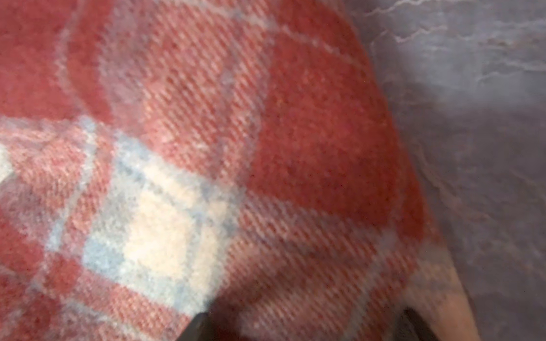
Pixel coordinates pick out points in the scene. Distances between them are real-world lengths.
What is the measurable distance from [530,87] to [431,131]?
0.097ft

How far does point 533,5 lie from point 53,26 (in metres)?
0.14

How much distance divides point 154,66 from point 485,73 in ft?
0.31

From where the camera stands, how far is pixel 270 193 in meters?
0.09

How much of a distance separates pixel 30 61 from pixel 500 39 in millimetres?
134

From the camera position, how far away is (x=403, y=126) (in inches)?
4.07

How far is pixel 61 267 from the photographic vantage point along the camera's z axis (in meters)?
0.11

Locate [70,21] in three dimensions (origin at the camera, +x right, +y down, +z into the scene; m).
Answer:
(-0.053, -0.037, 0.089)

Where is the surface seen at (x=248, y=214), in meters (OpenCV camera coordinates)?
(-0.006, 0.010, 0.088)

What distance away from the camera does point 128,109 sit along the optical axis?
0.09 meters

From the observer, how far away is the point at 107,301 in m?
0.10

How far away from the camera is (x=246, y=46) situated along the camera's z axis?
8.2cm

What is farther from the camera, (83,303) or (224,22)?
(83,303)

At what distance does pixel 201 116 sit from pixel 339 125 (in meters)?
0.04

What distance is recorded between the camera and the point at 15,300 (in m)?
0.11

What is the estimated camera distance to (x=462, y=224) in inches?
3.86

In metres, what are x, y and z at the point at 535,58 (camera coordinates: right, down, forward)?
(0.077, -0.031, 0.088)

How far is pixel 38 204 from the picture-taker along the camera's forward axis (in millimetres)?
110

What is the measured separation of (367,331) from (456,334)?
24 millimetres

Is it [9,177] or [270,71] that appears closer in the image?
[270,71]
